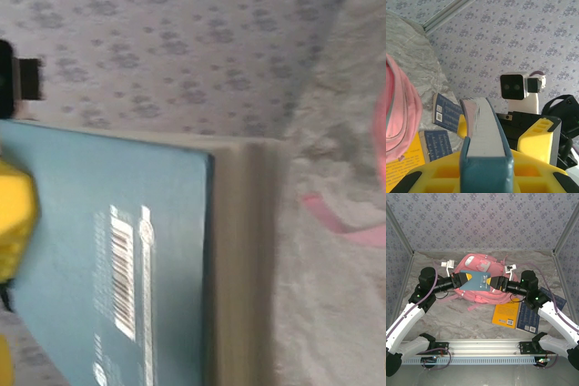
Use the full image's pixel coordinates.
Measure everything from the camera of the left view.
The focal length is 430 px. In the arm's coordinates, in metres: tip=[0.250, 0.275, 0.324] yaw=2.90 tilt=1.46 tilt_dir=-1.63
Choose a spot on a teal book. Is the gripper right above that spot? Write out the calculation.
Teal book: pixel (116, 275)
Going straight down, the gripper lands at: (199, 350)
Gap right in the image ≈ -0.013 m
Gap up in the image ≈ 0.022 m
Image right, in the arm's axes = (cos(yaw), sin(yaw)) = (cos(2.90), sin(2.90)) = (-0.971, 0.239)
Image up, in the arm's axes = (-sin(yaw), cos(yaw)) = (-0.239, -0.971)
Move = gap right × image right + gap up × image up = -0.013 × (-0.971, 0.239) + 0.022 × (-0.239, -0.971) = (0.007, -0.024) m
New position = tip + move = (0.250, 0.275) + (0.007, -0.024) = (0.257, 0.251) m
Length of the move = √(0.007² + (-0.024)²) = 0.025 m
Lined up (within 0.02 m)? 0.025 ≥ 0.02, so no
